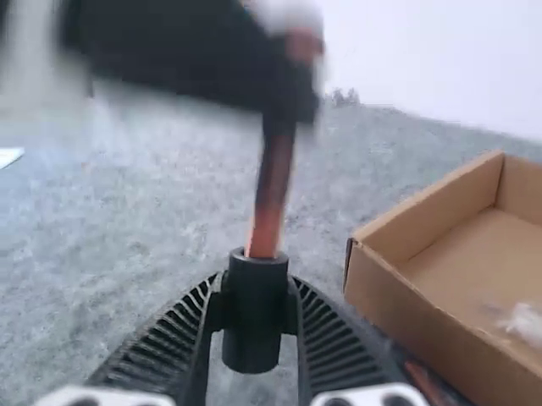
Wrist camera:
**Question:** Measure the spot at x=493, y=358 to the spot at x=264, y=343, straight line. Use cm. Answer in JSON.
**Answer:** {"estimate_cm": 8}

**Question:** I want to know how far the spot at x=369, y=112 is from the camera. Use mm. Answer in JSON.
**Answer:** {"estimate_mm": 444}

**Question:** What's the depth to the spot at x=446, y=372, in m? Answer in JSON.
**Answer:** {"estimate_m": 0.16}

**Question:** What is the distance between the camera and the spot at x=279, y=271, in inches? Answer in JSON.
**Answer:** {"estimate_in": 4}

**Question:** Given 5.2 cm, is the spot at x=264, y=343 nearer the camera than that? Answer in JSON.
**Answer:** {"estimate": false}

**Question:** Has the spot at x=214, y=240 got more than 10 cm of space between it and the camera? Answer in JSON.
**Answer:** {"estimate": true}

